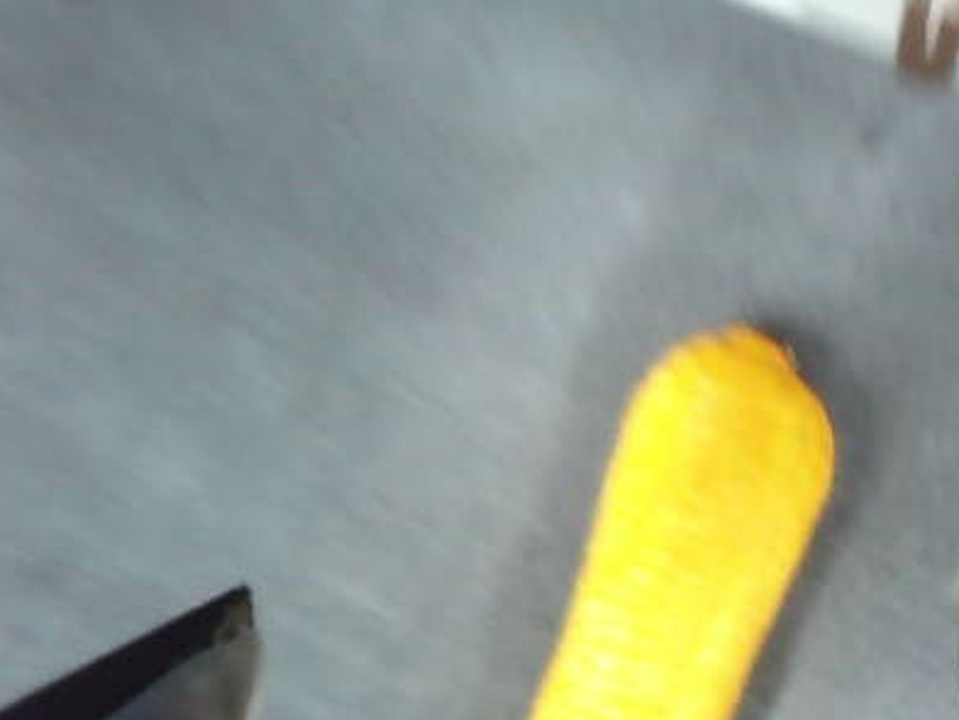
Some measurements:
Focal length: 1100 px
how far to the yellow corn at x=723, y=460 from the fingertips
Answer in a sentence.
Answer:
The yellow corn at x=723, y=460 sits 3.5 inches from the gripper's fingertips.
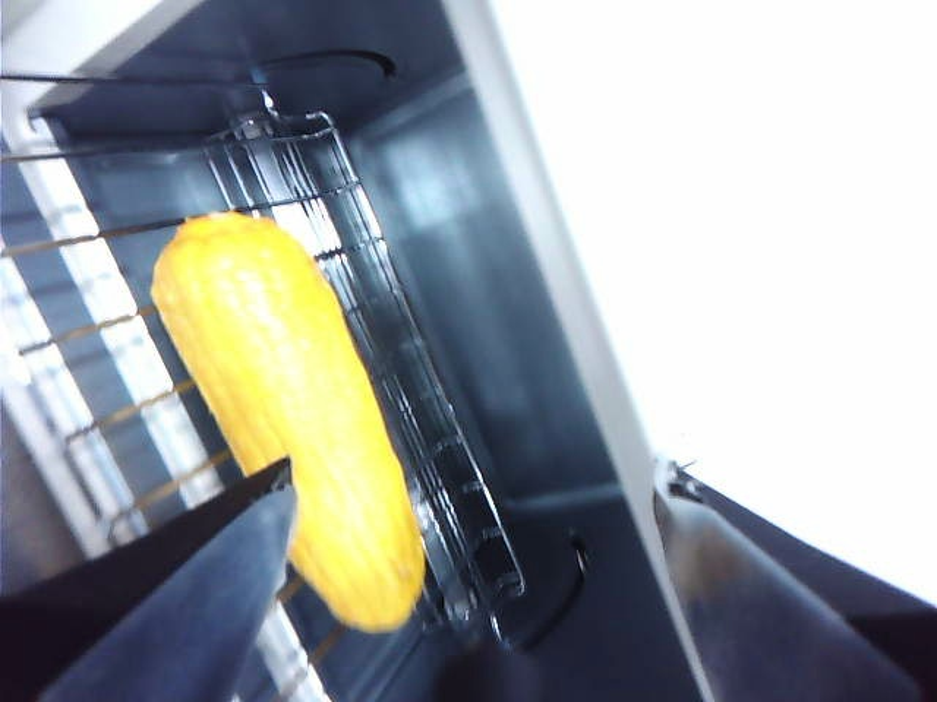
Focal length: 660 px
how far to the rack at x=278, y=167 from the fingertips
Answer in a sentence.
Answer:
The rack at x=278, y=167 sits 9.4 inches from the gripper's fingertips.
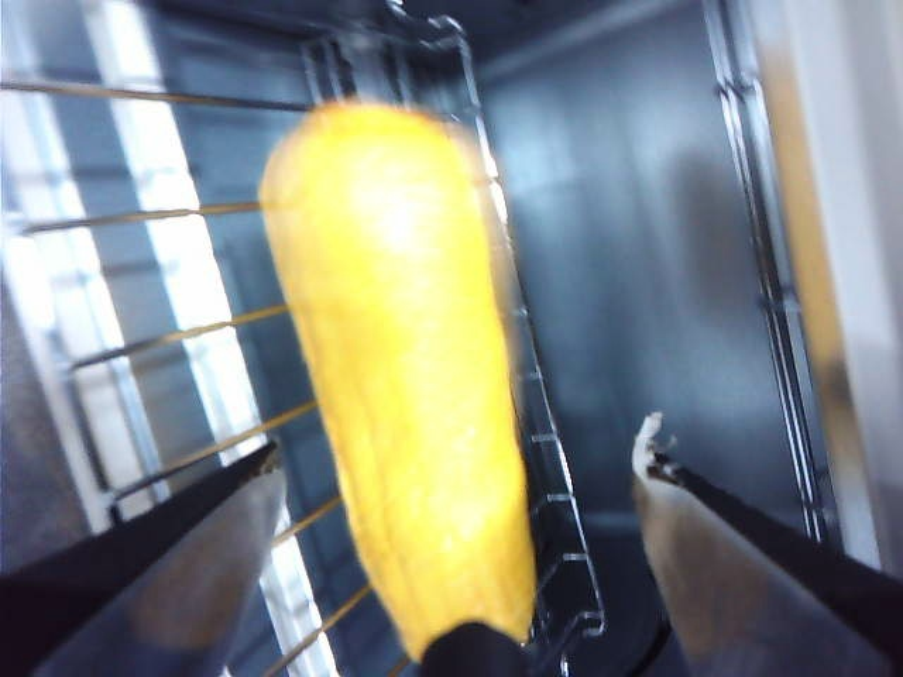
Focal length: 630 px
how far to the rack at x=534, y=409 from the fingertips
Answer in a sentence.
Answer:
The rack at x=534, y=409 sits 6.4 inches from the gripper's fingertips.
